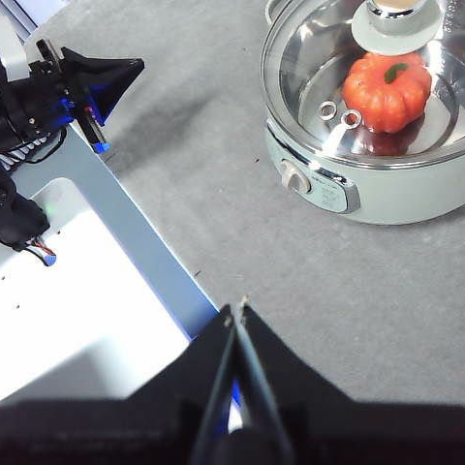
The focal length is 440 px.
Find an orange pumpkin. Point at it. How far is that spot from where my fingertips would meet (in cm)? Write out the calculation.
Where the fingertips would meet: pixel (235, 315), depth: about 13.4 cm
Orange pumpkin: pixel (387, 87), depth: about 40.9 cm
Ahead = object depth - fingertip depth = 40.9 - 13.4 = 27.5 cm
Right of the fingertips: about 14.1 cm
Down from the fingertips: about -16.0 cm
Distance = sqrt(ahead^2 + right^2 + down^2) = sqrt(27.5^2 + 14.1^2 + (-16.0)^2) = 34.8 cm
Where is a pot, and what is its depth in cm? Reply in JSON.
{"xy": [413, 174], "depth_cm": 35.2}
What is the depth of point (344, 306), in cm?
45.0
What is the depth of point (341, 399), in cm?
8.0
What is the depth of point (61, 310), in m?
0.533
